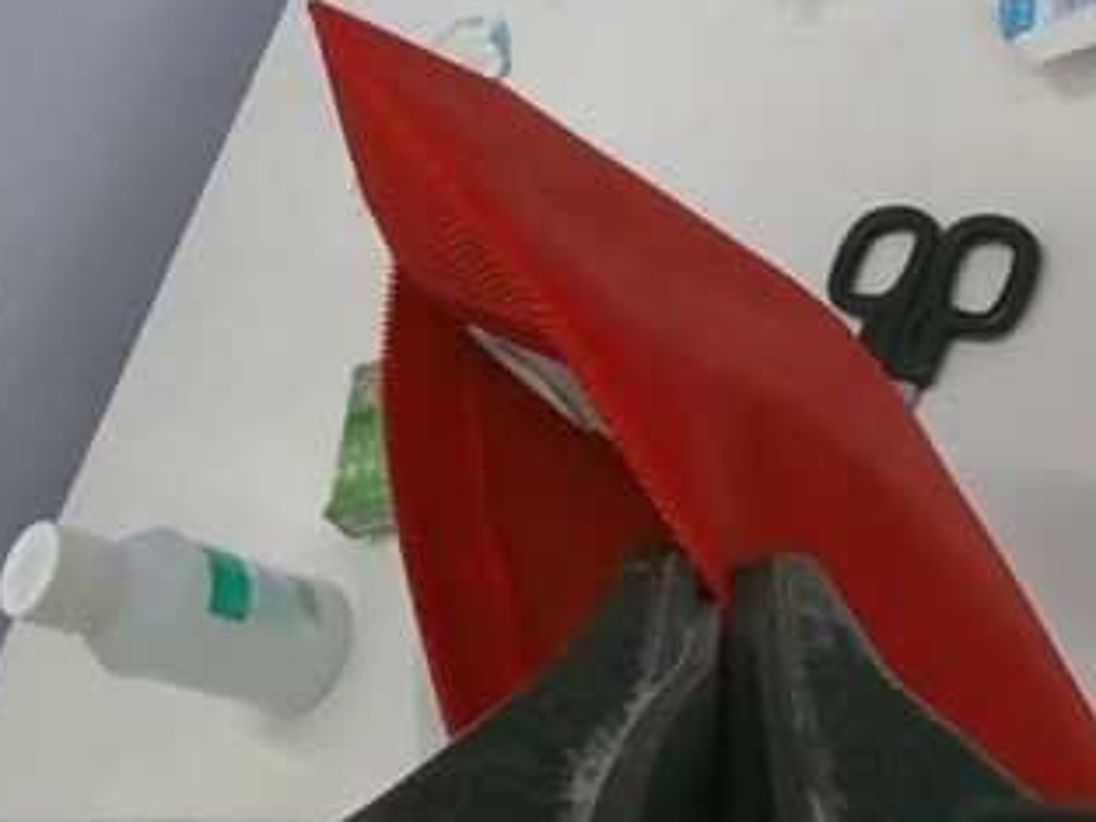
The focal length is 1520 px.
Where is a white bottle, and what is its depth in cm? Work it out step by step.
Location: (201, 620)
Opposite edges: (7, 556), (342, 667)
Size in the image = √((342 − 7)² + (667 − 556)²) = 353 px
Physical size ≈ 10.4 cm
Depth = focal length × physical size / size in the image = 1520 × 10.4 / 353 = 44.8 cm
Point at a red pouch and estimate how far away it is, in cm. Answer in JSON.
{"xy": [768, 456], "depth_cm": 16.4}
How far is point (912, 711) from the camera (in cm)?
10.1
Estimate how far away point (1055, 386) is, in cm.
36.2
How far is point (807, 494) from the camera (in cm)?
16.6
